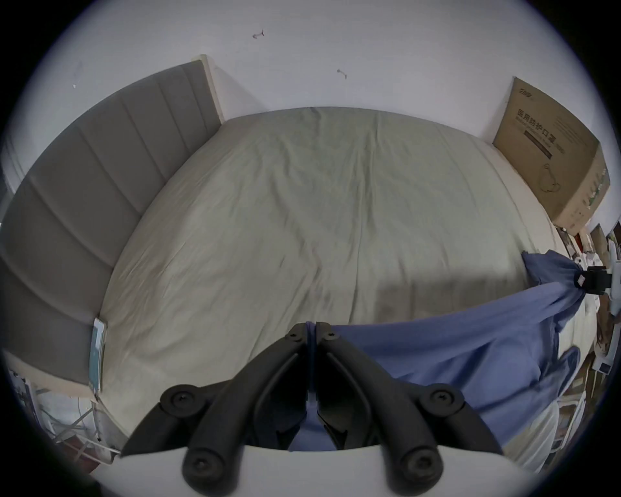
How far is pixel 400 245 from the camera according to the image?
0.862ft

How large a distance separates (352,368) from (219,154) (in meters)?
0.609

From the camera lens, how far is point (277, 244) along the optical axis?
0.276 meters

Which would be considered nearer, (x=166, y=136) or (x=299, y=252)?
(x=299, y=252)

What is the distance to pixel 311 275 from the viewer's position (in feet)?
0.810

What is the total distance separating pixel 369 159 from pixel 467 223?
263 millimetres

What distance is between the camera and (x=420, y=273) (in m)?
0.237

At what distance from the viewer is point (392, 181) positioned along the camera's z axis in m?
0.345

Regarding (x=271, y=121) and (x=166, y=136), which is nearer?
(x=166, y=136)

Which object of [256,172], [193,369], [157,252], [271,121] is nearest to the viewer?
[193,369]

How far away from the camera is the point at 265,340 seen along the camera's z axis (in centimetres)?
20.3

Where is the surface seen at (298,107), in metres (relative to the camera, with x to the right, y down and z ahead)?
(-0.055, -0.635, 0.667)

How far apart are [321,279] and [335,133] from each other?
45.5 centimetres

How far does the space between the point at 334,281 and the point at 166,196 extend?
490 millimetres

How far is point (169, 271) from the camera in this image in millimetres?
263

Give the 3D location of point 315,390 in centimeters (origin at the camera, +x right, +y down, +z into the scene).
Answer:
(0.3, 7.8, 8.3)

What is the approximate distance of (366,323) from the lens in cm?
20.9

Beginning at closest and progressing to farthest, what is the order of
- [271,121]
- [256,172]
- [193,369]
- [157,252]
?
[193,369] → [157,252] → [256,172] → [271,121]

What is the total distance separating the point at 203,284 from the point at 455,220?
0.462 metres

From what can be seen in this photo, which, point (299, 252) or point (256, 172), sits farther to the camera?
point (256, 172)

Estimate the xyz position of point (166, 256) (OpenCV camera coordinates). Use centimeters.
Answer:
(-27.6, 1.4, 28.1)

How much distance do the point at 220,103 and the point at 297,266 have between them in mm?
917

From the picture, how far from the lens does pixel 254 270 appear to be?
0.837 feet
